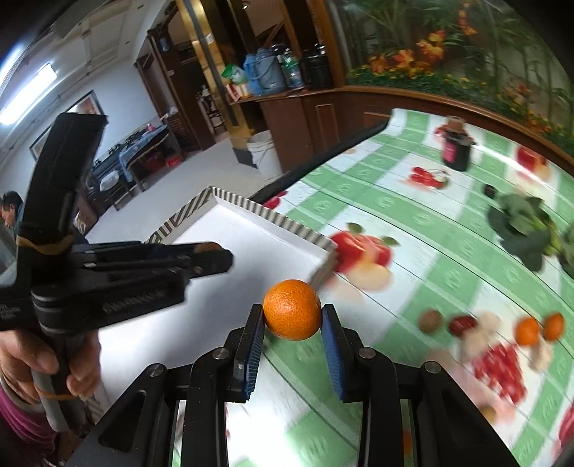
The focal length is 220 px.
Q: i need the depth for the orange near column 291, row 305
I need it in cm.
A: 11.1 cm
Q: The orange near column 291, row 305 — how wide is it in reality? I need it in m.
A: 0.031 m
